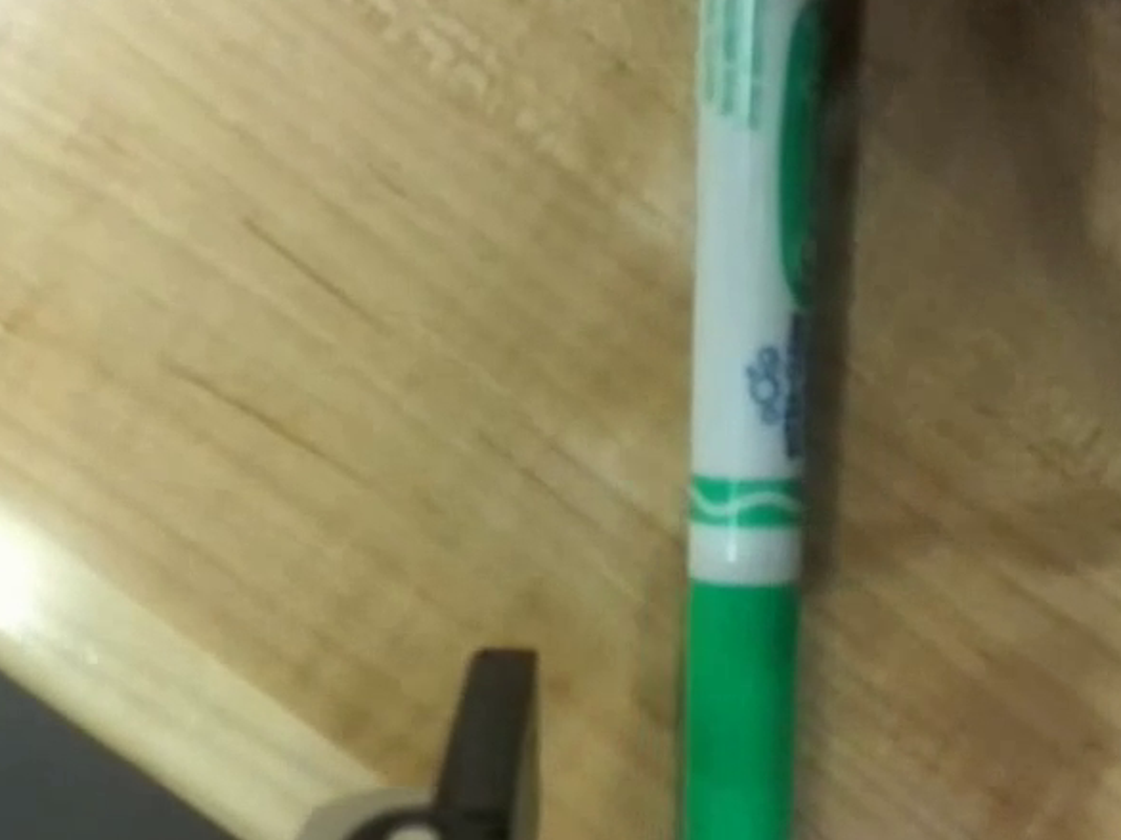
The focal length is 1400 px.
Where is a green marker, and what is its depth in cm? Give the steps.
Position in the image: (754, 444)
Endpoints: (694, 401), (803, 404)
Span in pixels = √((803 − 694)² + (404 − 401)²) = 109 px
Physical span ≈ 1.3 cm
Depth = focal length × physical span ÷ span in pixels = 1400 × 1.3 ÷ 109 = 16.7 cm
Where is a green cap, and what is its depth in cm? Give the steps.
Position in the image: (747, 617)
Endpoints: (684, 759), (792, 763)
Span in pixels = √((792 − 684)² + (763 − 759)²) = 108 px
Physical span ≈ 1.4 cm
Depth = focal length × physical span ÷ span in pixels = 1400 × 1.4 ÷ 108 = 18.1 cm
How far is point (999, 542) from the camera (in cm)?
18.7
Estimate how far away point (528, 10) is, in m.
0.179
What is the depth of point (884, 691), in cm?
19.1
